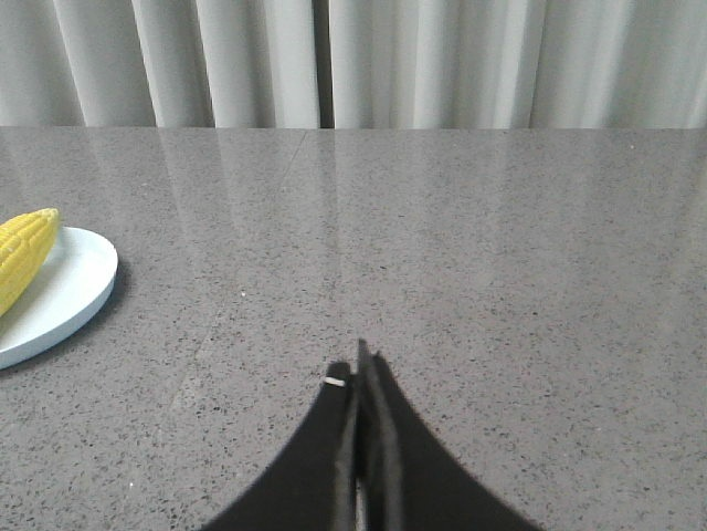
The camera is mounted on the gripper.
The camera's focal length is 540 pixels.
Prompt: Based on this photo, what's the distance between the spot at pixel (351, 363) and the spot at pixel (272, 297), in centimeters? Digits only.
Response: 9.8

Prompt: how far is it the spot at pixel (365, 309) to the plate near (67, 294)
Answer in centimeters. Digits only.
Response: 23.1

